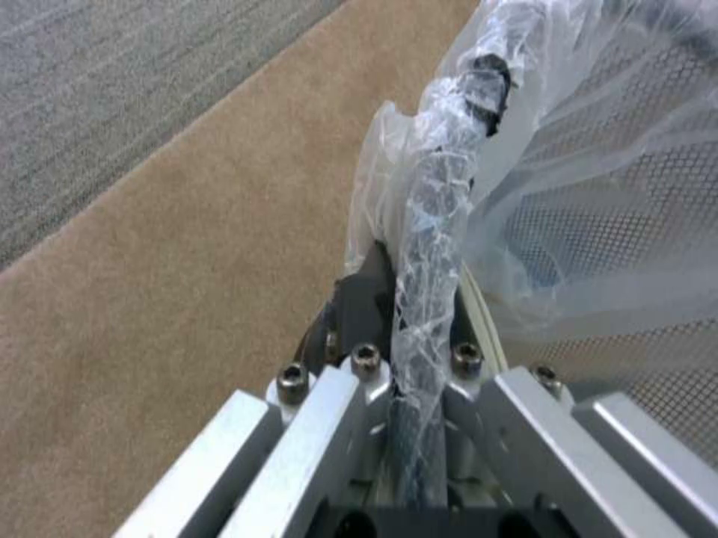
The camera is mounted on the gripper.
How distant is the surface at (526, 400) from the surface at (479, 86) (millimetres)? approximately 69 millimeters
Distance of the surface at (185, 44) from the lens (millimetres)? approximately 592 millimeters
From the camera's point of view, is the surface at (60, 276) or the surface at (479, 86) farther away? the surface at (60, 276)
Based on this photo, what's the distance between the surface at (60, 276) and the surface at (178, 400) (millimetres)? approximately 177 millimeters
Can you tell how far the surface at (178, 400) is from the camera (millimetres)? approximately 397 millimeters
